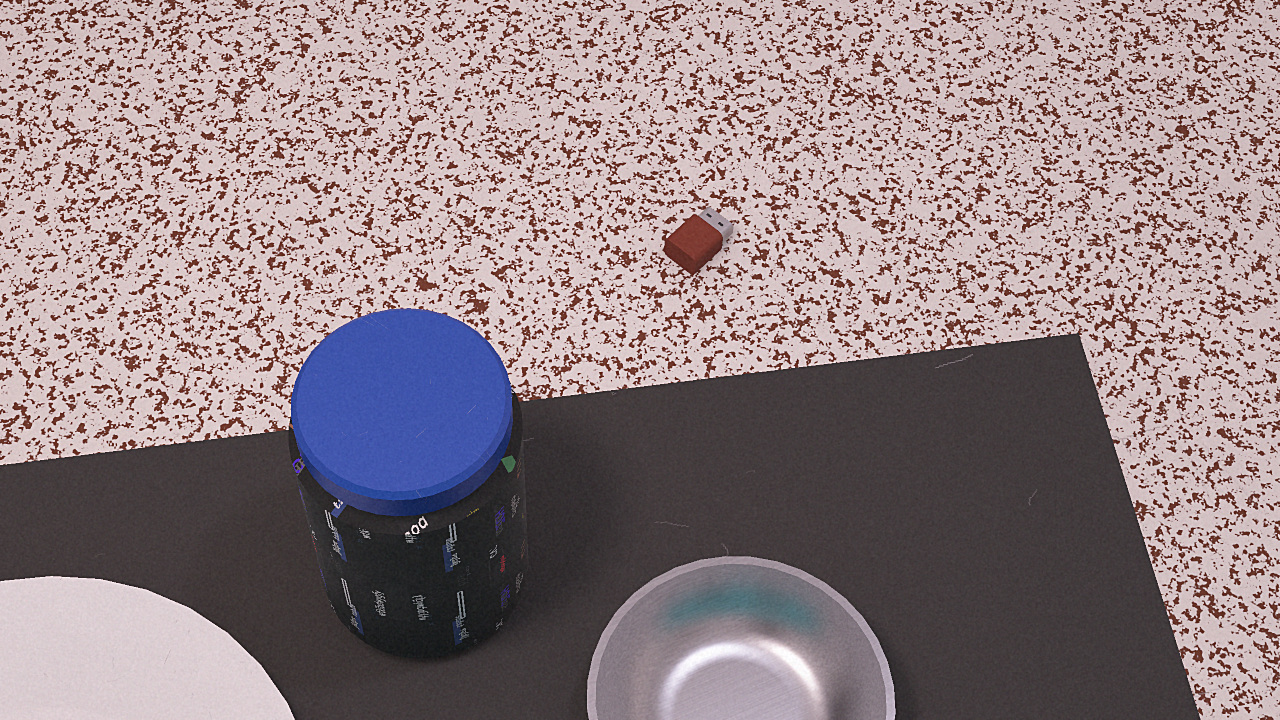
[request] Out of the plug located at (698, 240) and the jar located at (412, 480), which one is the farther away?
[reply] the plug
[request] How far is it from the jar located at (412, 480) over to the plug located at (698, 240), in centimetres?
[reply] about 22.7 cm
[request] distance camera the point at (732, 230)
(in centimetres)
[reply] about 80.1 cm
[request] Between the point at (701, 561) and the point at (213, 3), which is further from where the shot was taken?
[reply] the point at (213, 3)
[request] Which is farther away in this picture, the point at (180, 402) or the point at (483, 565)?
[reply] the point at (180, 402)
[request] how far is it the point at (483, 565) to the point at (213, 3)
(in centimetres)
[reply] about 33.2 cm
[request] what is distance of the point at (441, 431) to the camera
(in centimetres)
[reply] about 61.2 cm
